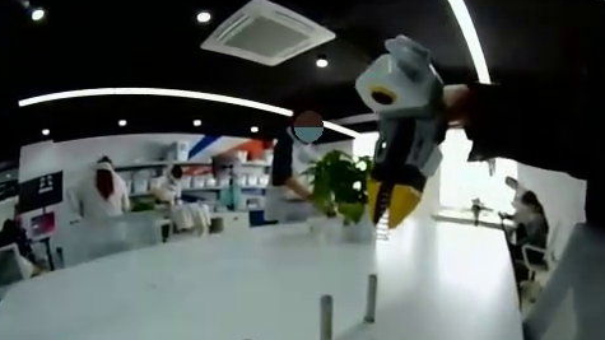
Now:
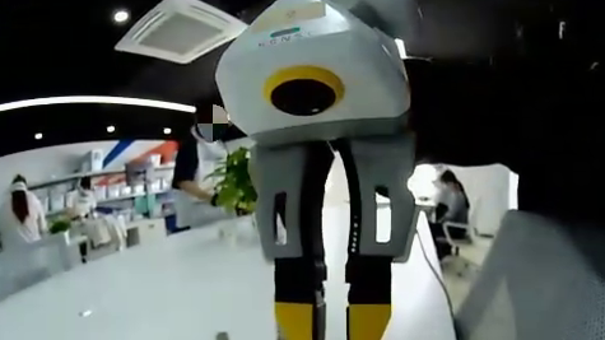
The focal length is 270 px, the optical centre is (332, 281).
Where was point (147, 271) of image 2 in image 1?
[238, 254]
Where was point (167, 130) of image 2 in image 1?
[254, 129]
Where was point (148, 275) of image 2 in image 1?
[239, 257]
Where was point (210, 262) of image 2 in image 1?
[301, 253]
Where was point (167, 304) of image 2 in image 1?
[261, 281]
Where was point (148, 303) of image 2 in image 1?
[241, 278]
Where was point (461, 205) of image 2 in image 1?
[540, 228]
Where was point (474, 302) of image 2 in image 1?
[543, 308]
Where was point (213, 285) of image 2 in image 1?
[305, 271]
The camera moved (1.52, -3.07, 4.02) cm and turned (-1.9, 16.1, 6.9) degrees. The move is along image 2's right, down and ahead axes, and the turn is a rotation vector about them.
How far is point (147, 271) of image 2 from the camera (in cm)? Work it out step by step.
Match in image 1: (238, 254)
Lens distortion: too large to triangulate
Estimated depth ~ 58.7 cm
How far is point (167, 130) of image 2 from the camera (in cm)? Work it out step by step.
Match in image 1: (254, 129)
Lens distortion: too large to triangulate
Estimated depth ~ 369.1 cm
